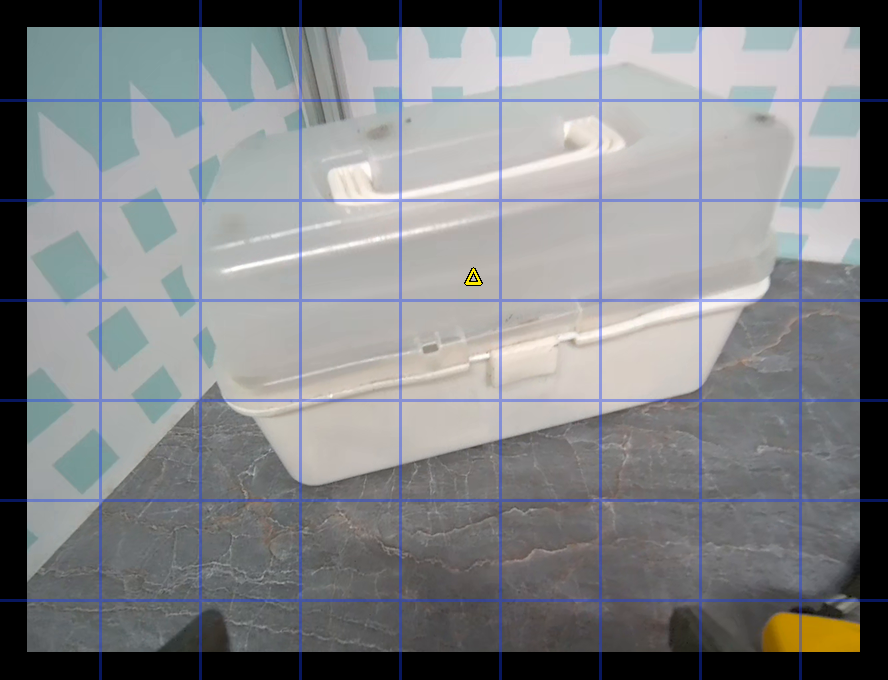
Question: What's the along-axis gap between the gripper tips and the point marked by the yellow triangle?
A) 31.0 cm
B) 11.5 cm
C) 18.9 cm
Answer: B) 11.5 cm

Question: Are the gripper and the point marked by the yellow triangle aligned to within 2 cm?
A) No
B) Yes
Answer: A) No

